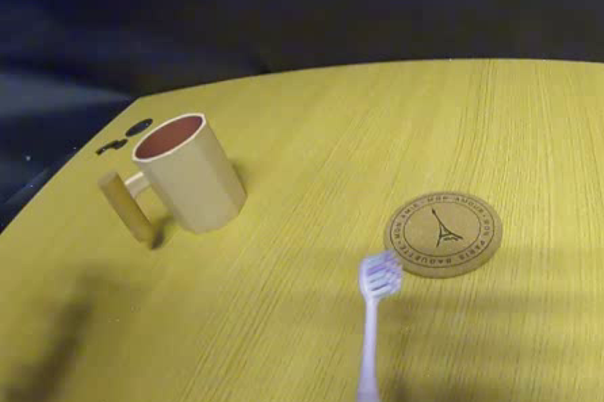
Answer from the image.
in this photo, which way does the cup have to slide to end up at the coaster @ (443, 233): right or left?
Right.

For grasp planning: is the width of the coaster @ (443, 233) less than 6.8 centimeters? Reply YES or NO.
NO.

